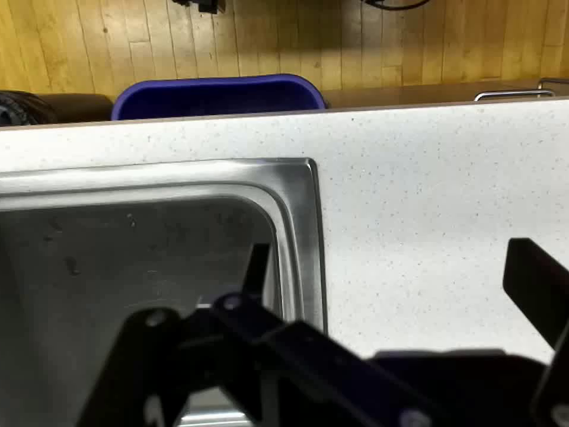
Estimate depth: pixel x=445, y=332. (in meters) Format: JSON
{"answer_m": 0.503}

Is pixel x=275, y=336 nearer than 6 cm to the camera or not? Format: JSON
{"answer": false}

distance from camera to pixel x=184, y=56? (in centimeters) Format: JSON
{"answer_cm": 118.2}

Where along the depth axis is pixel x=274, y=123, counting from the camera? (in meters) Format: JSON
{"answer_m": 0.422}

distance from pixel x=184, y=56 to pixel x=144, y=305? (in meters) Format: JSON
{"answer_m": 0.779}

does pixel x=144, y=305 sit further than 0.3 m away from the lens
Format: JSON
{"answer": true}

